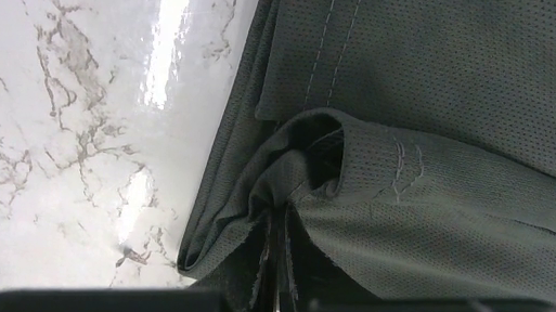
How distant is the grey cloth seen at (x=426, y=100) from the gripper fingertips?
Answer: 6.3 cm
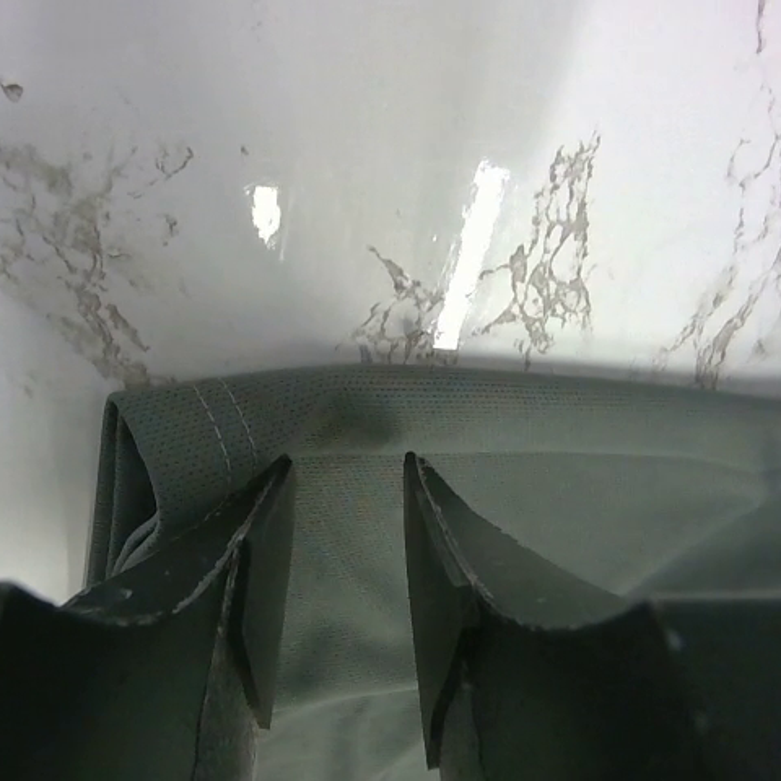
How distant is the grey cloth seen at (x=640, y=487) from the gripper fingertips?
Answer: 11.7 cm
